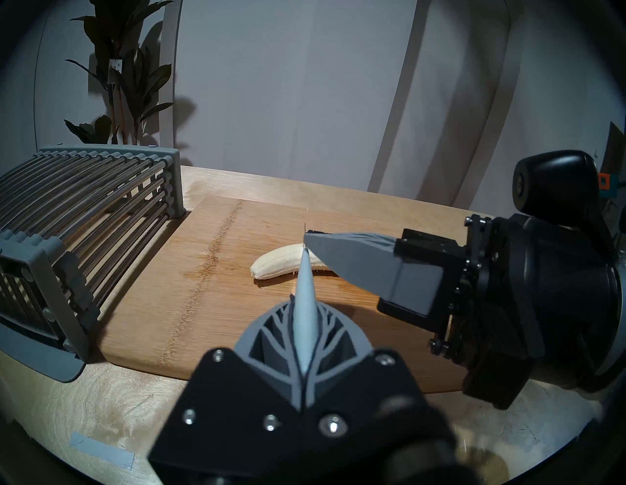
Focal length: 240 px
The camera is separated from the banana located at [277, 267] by 21.1 centimeters.
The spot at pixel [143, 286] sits 18.4 centimeters from the camera.
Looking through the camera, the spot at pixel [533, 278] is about 7.9 centimeters away.
